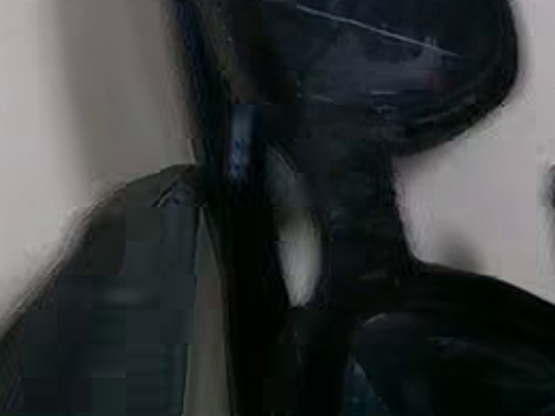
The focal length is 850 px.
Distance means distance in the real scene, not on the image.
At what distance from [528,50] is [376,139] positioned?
0.036 meters

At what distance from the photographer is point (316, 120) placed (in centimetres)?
10.0

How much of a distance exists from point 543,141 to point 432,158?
1.8cm

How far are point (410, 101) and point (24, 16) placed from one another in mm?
52

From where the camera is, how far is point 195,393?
105 millimetres

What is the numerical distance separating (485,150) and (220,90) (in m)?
0.041

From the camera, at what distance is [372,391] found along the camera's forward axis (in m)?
0.089

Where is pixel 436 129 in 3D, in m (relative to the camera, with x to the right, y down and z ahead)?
(0.021, -0.010, 0.109)

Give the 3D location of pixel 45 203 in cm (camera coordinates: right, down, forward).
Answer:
(-2.9, -0.1, 10.4)

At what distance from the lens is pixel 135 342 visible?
7.6 centimetres

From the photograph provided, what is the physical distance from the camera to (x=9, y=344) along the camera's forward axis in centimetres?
7.1

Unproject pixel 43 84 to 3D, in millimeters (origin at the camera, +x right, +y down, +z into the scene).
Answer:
(-30, -16, 108)

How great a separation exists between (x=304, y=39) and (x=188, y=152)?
21mm

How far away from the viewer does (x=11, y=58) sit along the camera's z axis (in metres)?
0.107

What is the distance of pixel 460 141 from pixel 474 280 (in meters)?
0.024

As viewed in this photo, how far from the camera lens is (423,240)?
0.368 ft

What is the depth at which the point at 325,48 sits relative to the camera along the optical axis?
103mm

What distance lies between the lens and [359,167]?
0.331 ft
